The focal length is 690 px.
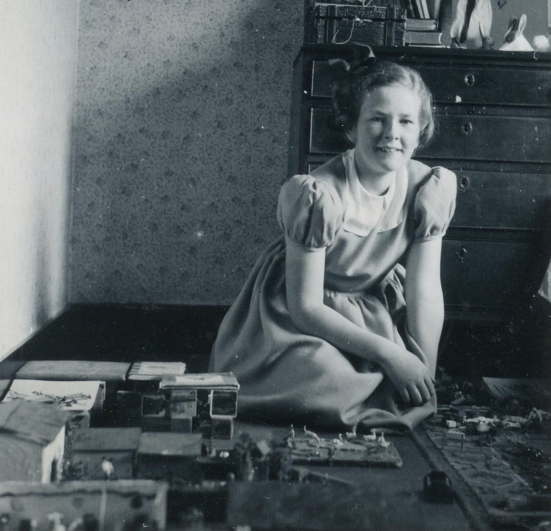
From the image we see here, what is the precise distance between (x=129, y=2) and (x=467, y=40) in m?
1.17

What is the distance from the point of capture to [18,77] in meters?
1.53

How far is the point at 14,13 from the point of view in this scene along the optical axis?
1.46 metres

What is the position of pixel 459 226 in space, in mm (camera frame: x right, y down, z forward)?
(566, -120, 2117)

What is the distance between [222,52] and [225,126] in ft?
0.86

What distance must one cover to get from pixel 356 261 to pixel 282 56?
3.91ft

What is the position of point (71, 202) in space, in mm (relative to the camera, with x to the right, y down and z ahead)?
(-728, -227, 2467)

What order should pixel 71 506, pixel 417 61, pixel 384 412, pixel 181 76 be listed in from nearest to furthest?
pixel 71 506 → pixel 384 412 → pixel 417 61 → pixel 181 76

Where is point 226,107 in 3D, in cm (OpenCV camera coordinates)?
(-18, -57, 248)

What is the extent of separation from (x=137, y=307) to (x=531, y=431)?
149 cm

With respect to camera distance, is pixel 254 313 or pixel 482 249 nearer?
pixel 254 313

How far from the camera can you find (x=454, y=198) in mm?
1633

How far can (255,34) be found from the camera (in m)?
2.46

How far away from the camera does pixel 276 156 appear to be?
251cm

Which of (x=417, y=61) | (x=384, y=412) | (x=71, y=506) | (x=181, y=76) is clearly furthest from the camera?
(x=181, y=76)

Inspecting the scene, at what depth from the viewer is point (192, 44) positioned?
2461 mm

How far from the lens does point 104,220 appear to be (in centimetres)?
250

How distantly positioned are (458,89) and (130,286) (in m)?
1.32

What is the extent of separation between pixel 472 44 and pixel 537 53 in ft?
0.81

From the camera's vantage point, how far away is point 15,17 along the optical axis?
57.9 inches

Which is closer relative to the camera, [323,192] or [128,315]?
[323,192]

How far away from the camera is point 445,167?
212 cm

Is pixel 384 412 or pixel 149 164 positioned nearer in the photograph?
pixel 384 412
